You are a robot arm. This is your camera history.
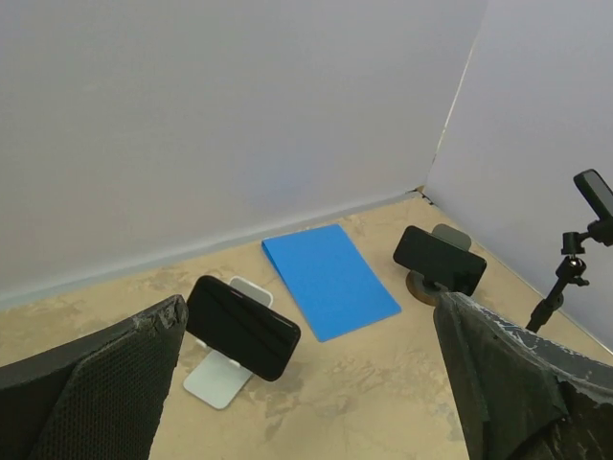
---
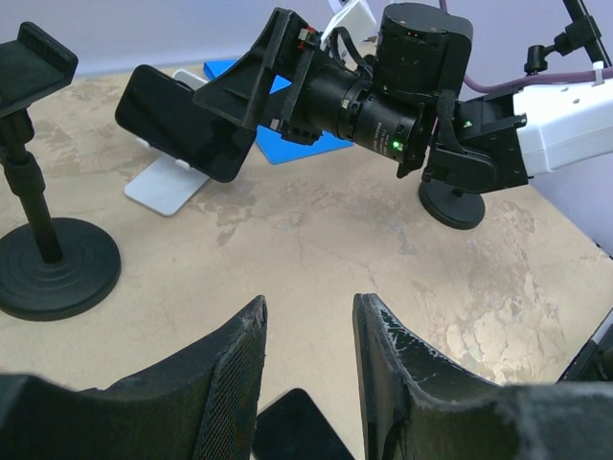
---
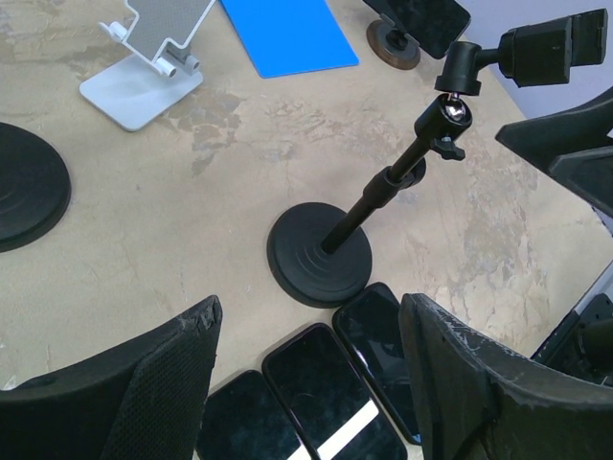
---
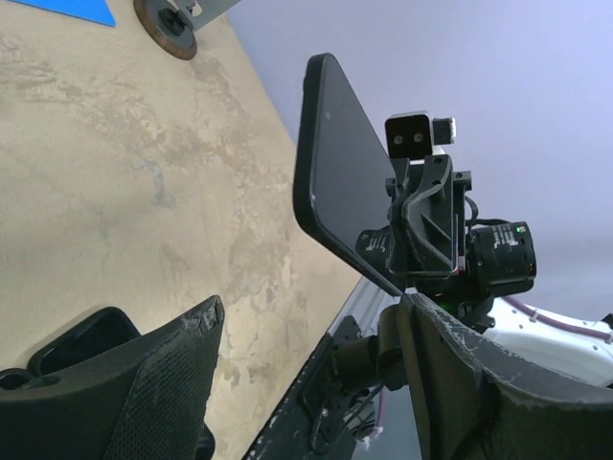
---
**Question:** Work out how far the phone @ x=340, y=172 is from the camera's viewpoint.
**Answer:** approx. 0.159 metres

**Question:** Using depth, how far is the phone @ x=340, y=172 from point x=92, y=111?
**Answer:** approx. 0.334 metres

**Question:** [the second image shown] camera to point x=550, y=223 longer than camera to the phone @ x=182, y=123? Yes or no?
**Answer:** yes

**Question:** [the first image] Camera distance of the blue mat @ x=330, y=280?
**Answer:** approx. 0.709 metres

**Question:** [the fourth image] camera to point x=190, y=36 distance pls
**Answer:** approx. 0.575 metres

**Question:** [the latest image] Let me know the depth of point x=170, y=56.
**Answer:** approx. 0.540 metres

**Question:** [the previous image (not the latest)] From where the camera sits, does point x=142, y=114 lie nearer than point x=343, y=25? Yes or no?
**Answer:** yes

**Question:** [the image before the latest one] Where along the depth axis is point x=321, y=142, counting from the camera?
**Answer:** approx. 0.492 metres

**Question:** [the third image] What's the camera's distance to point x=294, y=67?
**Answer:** approx. 0.523 metres

